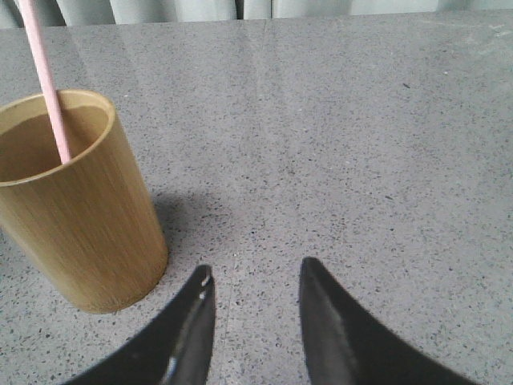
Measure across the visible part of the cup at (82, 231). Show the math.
Physical span ≈ 14.6 cm
Edges: (30, 96), (113, 310)
Apparent span = sqrt((113 - 30)^2 + (310 - 96)^2) = 230 px
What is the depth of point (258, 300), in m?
0.272
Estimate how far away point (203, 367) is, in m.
0.088
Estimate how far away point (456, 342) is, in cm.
24.4
